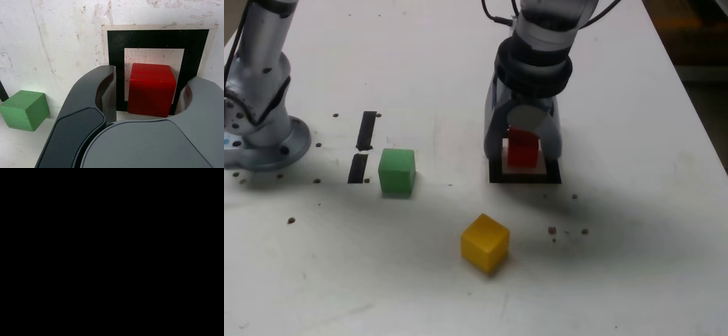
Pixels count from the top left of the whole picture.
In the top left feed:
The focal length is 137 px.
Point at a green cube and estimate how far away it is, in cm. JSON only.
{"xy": [23, 109], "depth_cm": 16.8}
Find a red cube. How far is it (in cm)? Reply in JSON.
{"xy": [151, 89], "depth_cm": 12.0}
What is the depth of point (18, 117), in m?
0.175
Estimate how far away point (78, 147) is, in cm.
5.9
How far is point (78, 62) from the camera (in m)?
0.164
